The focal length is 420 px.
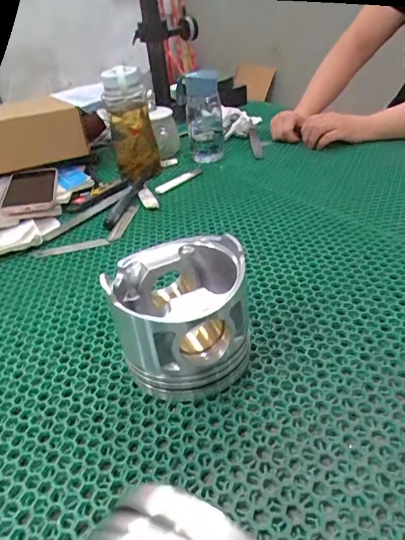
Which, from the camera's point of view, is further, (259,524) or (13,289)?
(13,289)

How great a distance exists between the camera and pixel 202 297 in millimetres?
314

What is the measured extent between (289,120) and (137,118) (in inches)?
11.86

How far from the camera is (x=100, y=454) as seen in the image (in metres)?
0.311

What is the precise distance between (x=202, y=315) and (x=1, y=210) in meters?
0.451

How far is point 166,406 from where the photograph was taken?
0.339 m

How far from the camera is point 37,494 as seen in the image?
0.290 metres

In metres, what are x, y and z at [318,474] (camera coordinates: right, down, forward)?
(0.078, 0.138, 0.282)

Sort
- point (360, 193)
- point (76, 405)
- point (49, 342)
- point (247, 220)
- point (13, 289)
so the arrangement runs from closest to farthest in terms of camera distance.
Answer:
point (76, 405) < point (49, 342) < point (13, 289) < point (247, 220) < point (360, 193)

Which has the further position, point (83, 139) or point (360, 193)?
point (83, 139)

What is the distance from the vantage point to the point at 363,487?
0.271 m

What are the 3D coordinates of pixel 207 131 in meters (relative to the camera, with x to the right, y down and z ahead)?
(0.009, -0.253, 0.764)

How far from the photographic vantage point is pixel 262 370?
1.177ft

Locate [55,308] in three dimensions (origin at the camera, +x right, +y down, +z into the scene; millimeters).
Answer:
(-162, 43, 460)

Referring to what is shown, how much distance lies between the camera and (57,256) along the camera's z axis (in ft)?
1.800

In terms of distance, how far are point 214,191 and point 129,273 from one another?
1.125 ft

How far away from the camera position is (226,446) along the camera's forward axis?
305 mm

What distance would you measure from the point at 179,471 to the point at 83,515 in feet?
0.223

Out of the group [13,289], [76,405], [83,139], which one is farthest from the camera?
[83,139]

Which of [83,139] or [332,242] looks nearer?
[332,242]

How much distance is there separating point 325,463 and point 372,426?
4.7 cm

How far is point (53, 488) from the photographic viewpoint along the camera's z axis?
0.958ft

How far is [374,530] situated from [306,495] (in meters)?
0.042
